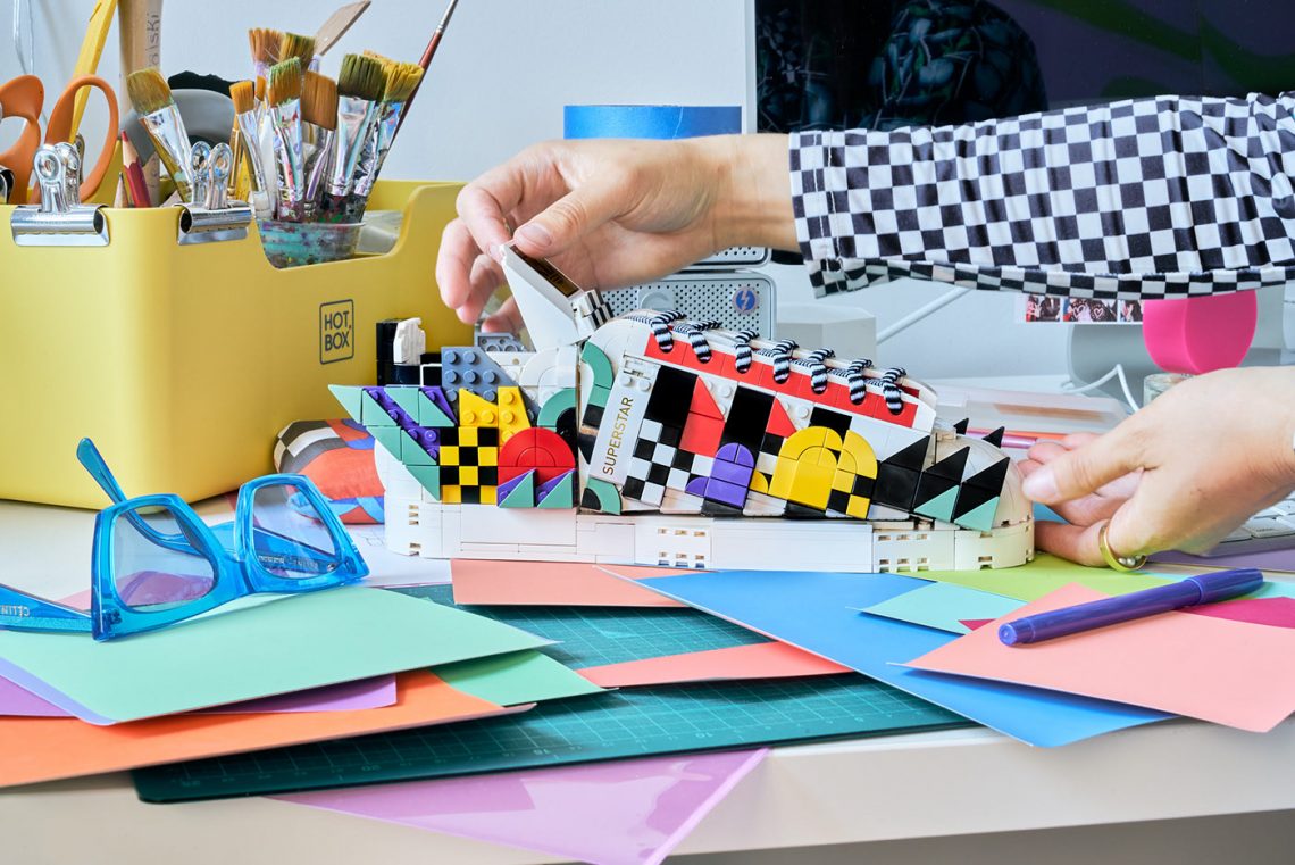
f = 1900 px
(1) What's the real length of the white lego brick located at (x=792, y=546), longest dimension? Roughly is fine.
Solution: Roughly 69 millimeters.
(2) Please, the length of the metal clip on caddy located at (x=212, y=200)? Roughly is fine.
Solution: It's about 46 millimeters long.
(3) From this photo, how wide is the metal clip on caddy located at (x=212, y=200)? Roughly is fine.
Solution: My estimate is 31 millimeters.
